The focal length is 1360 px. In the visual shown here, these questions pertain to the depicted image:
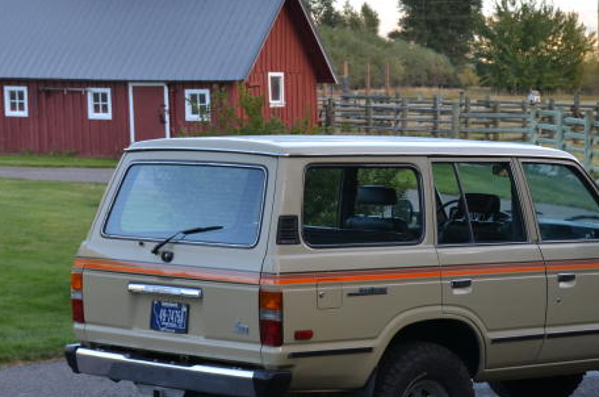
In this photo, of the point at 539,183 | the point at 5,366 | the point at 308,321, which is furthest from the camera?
the point at 5,366

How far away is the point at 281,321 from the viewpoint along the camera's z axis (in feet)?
23.4

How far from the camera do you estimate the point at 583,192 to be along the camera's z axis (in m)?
8.88

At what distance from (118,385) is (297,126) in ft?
41.1

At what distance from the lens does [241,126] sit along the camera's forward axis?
78.3ft

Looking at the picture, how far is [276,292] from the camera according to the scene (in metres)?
7.12

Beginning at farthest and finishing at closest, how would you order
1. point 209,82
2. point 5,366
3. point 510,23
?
point 510,23 > point 209,82 > point 5,366

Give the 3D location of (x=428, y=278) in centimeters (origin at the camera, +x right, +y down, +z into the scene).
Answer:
(74, 46, 779)

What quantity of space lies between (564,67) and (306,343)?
214 ft

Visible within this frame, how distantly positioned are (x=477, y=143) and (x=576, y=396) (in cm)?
304

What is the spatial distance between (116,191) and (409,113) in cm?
4495

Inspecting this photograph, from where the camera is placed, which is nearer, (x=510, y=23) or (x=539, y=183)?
(x=539, y=183)

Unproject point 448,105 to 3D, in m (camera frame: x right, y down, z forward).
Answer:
(5.37, -3.34, 48.72)

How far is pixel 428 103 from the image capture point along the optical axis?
5025 centimetres

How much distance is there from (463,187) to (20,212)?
1812 centimetres

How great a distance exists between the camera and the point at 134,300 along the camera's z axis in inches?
306

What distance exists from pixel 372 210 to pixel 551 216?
1.33 m

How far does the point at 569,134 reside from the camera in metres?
34.3

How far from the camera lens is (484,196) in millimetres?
8312

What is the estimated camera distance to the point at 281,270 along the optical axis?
7.16m

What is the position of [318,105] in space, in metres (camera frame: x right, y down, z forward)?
(0.73, -3.55, 52.18)

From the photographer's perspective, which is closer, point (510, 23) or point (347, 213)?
point (347, 213)

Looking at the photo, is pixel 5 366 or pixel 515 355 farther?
pixel 5 366
